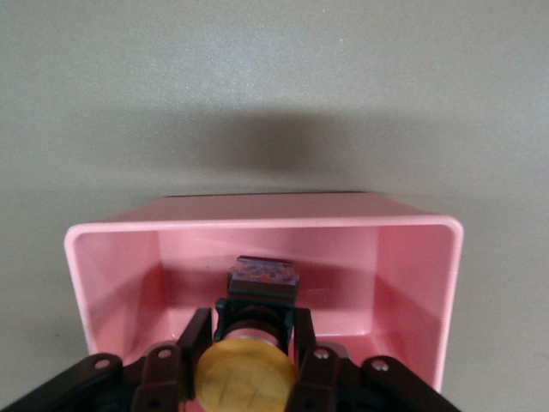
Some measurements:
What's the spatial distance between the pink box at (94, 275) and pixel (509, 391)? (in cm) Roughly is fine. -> Roughly 27 centimeters.
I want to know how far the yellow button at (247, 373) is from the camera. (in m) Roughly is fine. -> That's 0.11 meters.
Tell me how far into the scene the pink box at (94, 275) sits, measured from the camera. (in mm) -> Estimated at 129 millimeters.
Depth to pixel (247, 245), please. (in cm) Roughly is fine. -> Roughly 19 centimeters.
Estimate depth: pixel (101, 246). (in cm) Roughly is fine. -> Approximately 13 centimeters.
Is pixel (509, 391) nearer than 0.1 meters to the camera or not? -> nope
